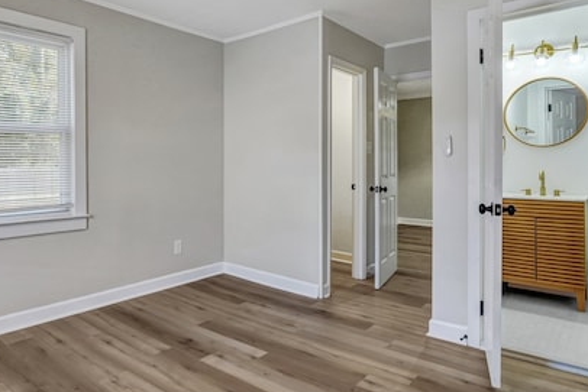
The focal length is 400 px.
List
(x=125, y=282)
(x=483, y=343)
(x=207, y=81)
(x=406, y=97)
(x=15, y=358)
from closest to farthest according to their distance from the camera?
(x=15, y=358) → (x=483, y=343) → (x=125, y=282) → (x=207, y=81) → (x=406, y=97)

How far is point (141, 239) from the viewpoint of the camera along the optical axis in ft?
11.7

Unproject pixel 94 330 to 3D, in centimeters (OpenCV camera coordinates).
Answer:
(-144, 96, 282)

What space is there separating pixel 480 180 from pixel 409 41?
2.37 meters

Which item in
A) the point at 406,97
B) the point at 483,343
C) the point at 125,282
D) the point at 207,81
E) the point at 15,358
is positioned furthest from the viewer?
the point at 406,97

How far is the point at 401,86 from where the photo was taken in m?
7.17

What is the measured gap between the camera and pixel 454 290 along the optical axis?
300 centimetres

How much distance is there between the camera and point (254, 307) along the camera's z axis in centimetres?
347

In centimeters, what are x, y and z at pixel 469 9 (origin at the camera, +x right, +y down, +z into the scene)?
(113, -123, 275)

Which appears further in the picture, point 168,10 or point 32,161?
point 168,10

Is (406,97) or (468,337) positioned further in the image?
(406,97)

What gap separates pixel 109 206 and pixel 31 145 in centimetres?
80

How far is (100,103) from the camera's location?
123 inches

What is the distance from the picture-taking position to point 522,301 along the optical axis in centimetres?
400

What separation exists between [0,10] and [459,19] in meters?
3.14

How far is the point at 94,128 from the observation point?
122 inches

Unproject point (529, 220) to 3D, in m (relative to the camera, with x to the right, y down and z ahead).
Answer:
(2.01, 0.19, 3.91)

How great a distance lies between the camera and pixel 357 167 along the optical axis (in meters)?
4.37

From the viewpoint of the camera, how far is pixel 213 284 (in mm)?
4023

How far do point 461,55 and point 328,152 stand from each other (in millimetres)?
1351

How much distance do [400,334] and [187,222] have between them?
7.04 feet

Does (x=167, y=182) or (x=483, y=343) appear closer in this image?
(x=483, y=343)

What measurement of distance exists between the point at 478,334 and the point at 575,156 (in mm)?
2198
